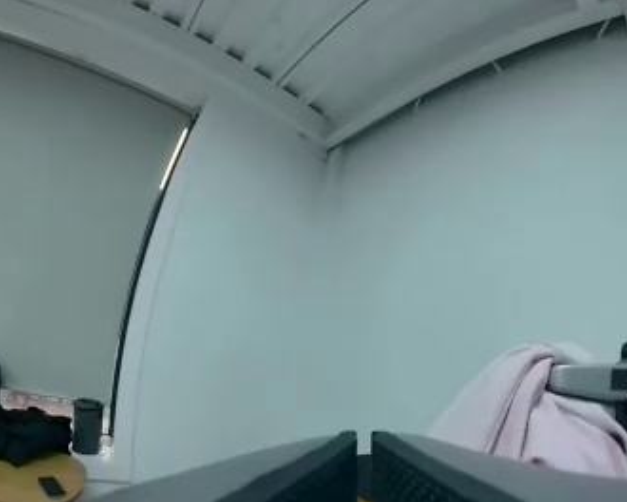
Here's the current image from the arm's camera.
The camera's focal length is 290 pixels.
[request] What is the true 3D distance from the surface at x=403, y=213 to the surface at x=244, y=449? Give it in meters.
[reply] approximately 1.679 meters
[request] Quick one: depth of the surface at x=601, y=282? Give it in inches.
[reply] approximately 26.1 inches
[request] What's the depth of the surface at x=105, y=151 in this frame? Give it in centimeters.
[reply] approximately 153.4 centimeters
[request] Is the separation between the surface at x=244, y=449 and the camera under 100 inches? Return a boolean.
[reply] true
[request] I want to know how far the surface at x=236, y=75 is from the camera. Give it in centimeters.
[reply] approximately 183.2 centimeters
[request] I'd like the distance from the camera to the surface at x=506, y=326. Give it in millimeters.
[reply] approximately 894 millimeters
